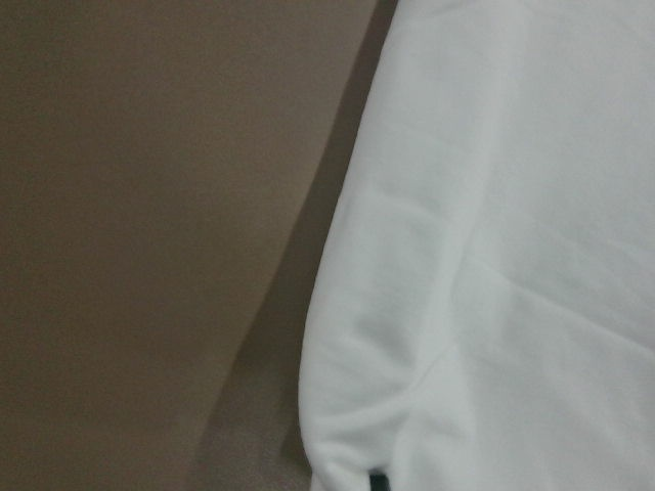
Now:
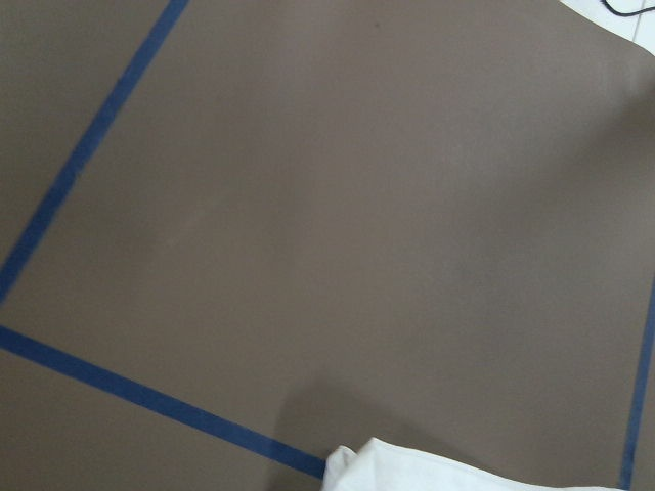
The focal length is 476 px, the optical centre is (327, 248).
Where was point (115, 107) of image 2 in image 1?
out of view
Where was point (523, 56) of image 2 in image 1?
out of view
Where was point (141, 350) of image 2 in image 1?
out of view
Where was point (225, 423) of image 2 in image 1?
out of view
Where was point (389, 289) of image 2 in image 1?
out of view
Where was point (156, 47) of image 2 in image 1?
out of view
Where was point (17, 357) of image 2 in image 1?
out of view
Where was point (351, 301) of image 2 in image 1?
out of view
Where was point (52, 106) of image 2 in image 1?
out of view
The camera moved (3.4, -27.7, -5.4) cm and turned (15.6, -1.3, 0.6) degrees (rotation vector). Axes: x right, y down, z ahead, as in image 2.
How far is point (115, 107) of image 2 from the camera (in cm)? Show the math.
In image 1: out of view, so can't triangulate
Depth ≈ 28.1 cm
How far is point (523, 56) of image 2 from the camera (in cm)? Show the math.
In image 1: out of view, so can't triangulate
Depth ≈ 37.1 cm
